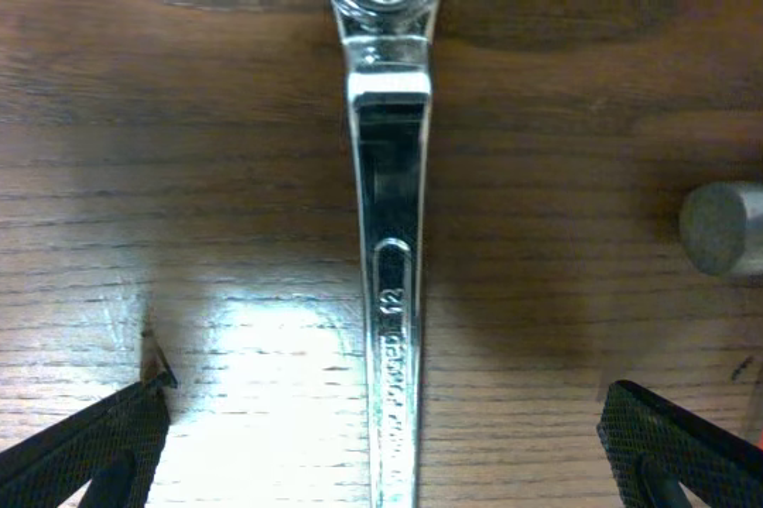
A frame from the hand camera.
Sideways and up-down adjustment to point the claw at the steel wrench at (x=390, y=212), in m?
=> 0.002 m to the right, 0.047 m up.
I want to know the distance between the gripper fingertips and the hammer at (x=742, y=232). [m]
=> 0.073 m.
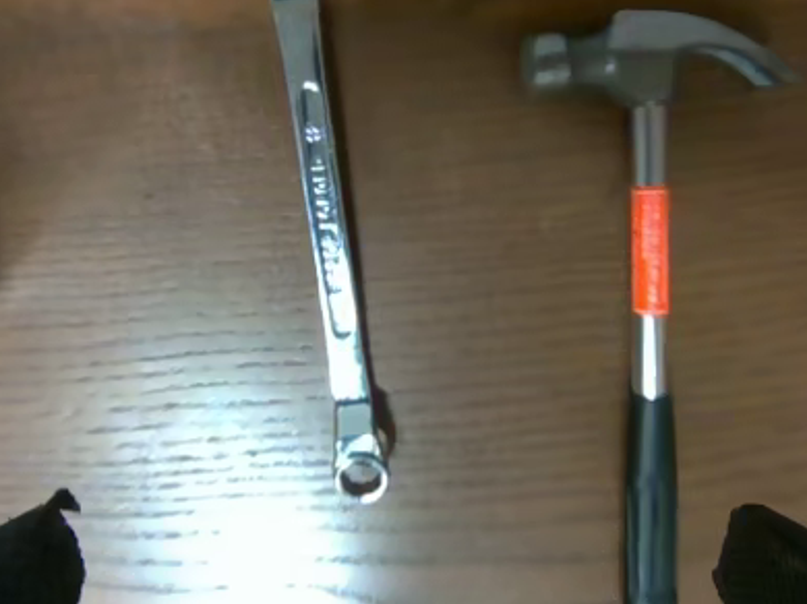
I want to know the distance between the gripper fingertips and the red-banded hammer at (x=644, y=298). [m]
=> 0.119 m.
